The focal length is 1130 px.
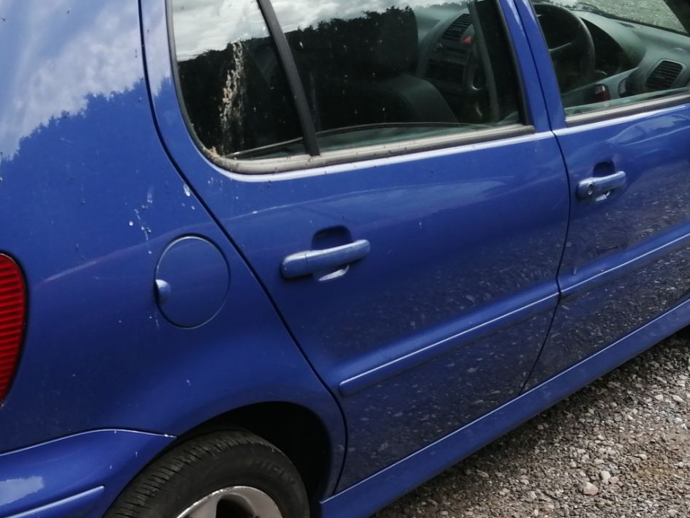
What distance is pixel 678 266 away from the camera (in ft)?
12.3

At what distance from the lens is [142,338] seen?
200 centimetres

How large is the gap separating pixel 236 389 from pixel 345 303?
0.36 meters

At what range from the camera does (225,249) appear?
2.12m

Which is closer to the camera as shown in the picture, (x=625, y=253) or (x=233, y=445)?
(x=233, y=445)

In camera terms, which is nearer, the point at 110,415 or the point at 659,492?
the point at 110,415

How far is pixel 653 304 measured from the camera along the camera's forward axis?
147 inches

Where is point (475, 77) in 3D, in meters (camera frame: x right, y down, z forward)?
(0.32, -0.44, 2.84)

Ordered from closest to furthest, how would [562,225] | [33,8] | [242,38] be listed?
[33,8] → [242,38] → [562,225]

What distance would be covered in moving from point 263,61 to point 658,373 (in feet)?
8.31

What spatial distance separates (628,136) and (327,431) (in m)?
1.32

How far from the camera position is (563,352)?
3.29 metres

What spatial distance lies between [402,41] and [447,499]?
1406 mm

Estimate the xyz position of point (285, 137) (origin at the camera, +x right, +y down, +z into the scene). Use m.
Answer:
(-0.12, -0.25, 2.31)

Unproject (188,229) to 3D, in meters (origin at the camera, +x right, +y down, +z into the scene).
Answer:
(-0.29, -0.05, 2.06)

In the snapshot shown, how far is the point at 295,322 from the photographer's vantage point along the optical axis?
7.55 feet

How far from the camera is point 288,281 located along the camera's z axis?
89.1 inches

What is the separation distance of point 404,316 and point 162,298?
2.47 feet

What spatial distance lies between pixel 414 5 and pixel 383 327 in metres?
0.77

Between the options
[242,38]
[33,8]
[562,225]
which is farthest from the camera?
[562,225]

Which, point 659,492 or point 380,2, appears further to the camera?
point 659,492

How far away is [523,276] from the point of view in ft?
9.71

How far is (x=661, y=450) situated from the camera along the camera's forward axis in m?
3.77
